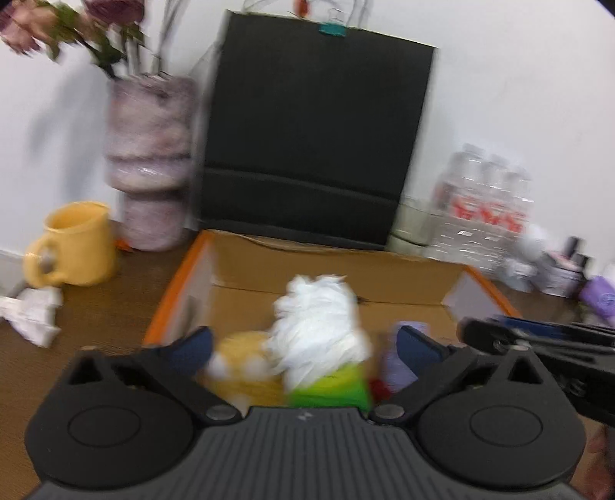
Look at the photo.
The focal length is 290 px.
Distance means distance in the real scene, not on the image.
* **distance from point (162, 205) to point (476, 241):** 51 centimeters.
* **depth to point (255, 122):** 30 centimeters.
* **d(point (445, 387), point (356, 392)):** 10 centimeters.
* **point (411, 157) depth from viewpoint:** 31 centimeters.
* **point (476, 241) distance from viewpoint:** 45 centimeters.
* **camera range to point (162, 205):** 36 centimeters.
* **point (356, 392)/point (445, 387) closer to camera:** Point (445, 387).
